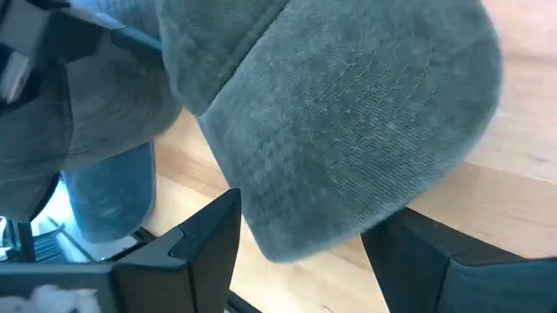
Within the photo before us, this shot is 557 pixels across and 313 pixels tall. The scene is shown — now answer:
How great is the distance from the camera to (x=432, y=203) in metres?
0.126

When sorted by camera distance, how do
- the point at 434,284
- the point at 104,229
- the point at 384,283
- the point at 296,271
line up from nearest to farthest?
the point at 434,284 → the point at 384,283 → the point at 296,271 → the point at 104,229

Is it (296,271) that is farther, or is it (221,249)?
(296,271)

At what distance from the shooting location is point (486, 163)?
11.2 cm

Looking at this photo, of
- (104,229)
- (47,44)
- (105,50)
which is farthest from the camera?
(104,229)

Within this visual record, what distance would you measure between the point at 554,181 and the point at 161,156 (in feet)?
0.825

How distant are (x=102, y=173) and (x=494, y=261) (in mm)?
287

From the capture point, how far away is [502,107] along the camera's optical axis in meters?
0.107

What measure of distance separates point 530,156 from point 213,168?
0.177 meters

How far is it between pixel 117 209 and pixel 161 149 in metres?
0.074

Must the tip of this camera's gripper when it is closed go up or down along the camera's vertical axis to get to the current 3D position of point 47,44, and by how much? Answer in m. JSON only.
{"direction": "up", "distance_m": 0.069}

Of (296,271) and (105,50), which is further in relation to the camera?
(296,271)

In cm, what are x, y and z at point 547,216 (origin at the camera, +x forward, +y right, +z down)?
(10.4, 10.1, 2.2)

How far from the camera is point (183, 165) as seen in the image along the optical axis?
0.761 ft

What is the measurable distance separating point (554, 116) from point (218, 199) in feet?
0.396

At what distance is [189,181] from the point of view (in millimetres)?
230

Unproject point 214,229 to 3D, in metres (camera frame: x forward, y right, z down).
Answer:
(0.071, -0.016, 0.018)

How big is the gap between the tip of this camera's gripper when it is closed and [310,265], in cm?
7.9

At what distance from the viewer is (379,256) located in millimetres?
90

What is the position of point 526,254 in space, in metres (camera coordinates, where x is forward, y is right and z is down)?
(0.109, 0.098, 0.038)

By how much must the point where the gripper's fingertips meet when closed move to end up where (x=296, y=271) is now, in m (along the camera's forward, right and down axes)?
(0.070, 0.001, 0.054)

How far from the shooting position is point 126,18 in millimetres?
185

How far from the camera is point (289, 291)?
7.28 inches

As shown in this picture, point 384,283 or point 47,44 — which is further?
point 47,44

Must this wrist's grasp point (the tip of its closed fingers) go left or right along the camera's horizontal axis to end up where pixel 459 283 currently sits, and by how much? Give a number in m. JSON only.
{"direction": "right", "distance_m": 0.026}

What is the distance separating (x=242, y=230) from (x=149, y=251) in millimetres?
145

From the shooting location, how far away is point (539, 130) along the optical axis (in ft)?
0.334
